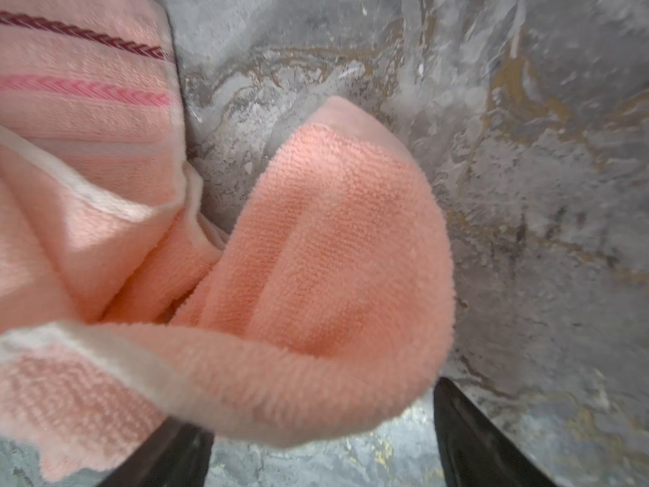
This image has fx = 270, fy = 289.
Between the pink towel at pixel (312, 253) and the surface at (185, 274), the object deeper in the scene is the surface at (185, 274).
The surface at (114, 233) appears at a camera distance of 11.1 centimetres.
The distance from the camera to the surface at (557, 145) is 9.3 centimetres.
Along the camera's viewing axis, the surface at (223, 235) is 15.0 centimetres out.
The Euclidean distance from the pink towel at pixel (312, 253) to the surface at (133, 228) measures 7.7 centimetres.
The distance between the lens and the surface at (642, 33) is 8.4 centimetres.
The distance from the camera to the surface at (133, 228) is 11.3 centimetres.
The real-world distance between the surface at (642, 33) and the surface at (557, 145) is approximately 3.6 centimetres.
